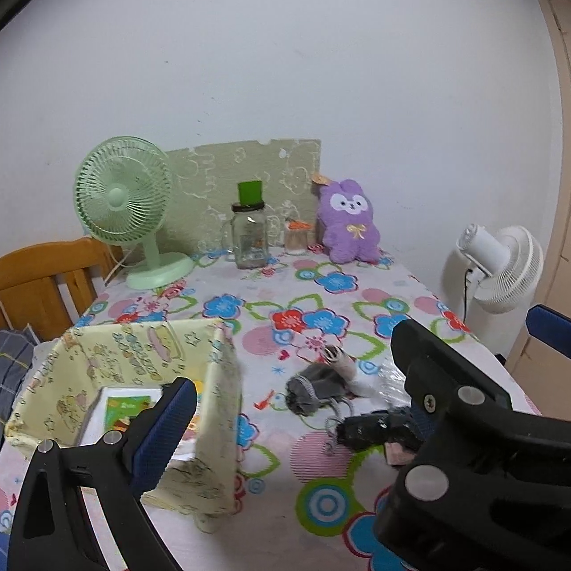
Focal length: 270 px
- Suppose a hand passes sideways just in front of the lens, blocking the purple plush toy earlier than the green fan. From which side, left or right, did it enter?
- right
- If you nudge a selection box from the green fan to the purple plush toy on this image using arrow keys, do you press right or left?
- right
